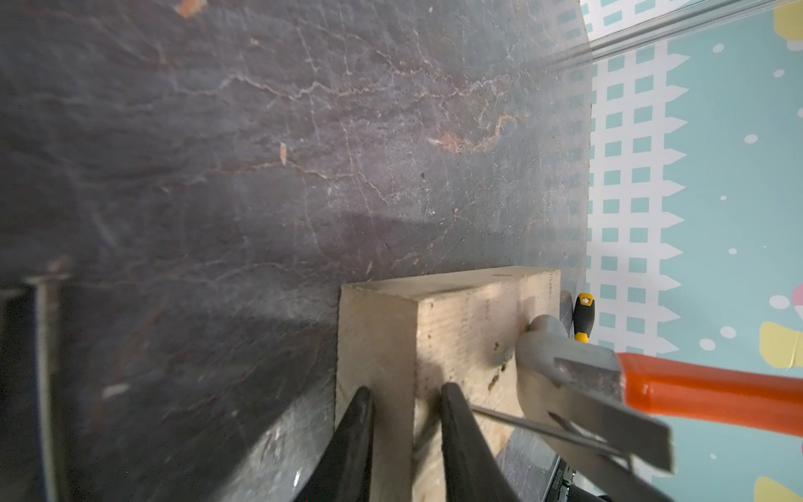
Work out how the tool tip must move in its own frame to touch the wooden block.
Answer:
You'd move 0.3 in right, 1.0 in up and 0.2 in forward.
